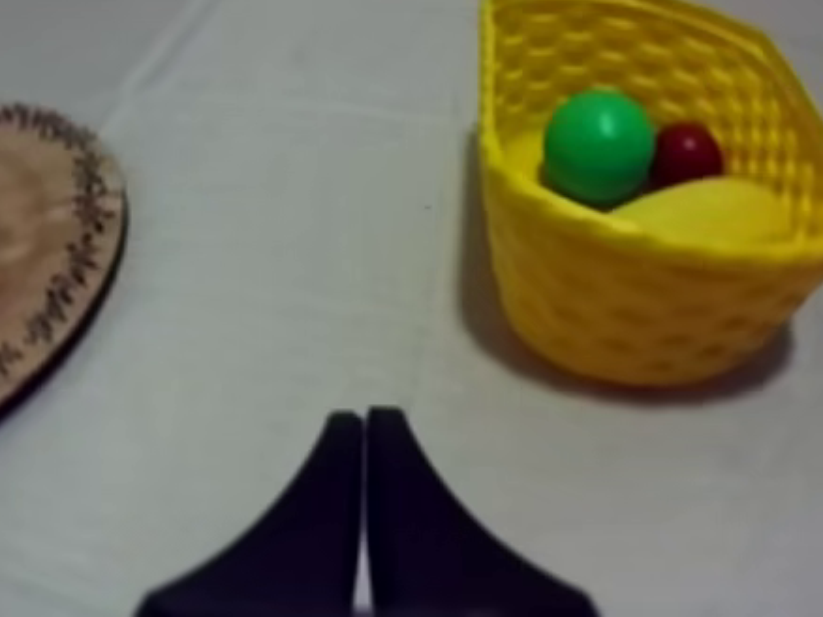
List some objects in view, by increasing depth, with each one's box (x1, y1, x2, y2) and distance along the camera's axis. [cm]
1. yellow toy fruit: [611, 177, 793, 245]; 29.3 cm
2. green ball: [543, 90, 656, 207]; 37.2 cm
3. red ball: [650, 122, 725, 188]; 39.0 cm

